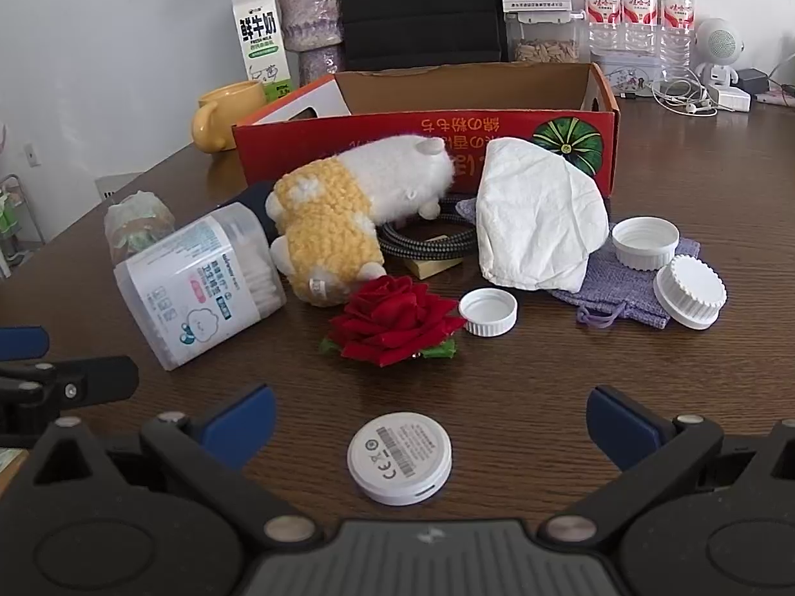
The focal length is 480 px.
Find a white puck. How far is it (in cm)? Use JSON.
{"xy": [401, 453], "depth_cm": 17.5}
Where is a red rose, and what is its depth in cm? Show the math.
Location: (390, 320)
Edge pixels: (335, 343), (440, 297)
Size in the image = √((440 - 335)² + (343 - 297)²) = 115 px
Real size ≈ 5.5 cm
Distance = focal length · real size / size in the image = 480 · 5.5 / 115 = 23.0 cm
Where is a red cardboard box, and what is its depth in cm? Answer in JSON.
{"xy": [569, 125], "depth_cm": 32.5}
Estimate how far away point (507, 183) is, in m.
0.281
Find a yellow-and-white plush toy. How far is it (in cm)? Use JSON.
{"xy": [326, 207], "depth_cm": 26.1}
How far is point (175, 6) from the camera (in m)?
0.841
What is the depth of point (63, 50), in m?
0.960
